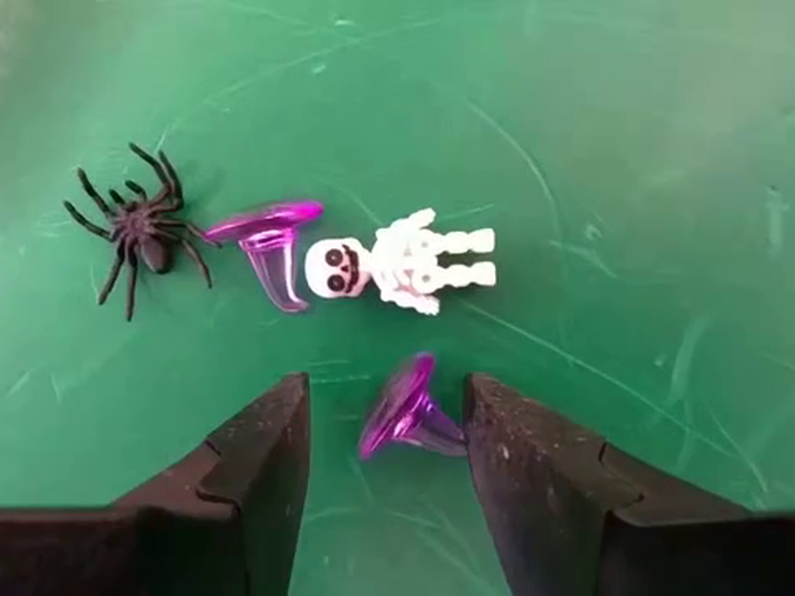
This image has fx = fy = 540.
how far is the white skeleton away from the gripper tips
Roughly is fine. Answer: The fingertips are 27mm from the white skeleton.
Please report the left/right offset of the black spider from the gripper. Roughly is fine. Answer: It's 51mm to the left.
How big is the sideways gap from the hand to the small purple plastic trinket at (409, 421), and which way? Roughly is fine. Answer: Close to 4mm to the right.
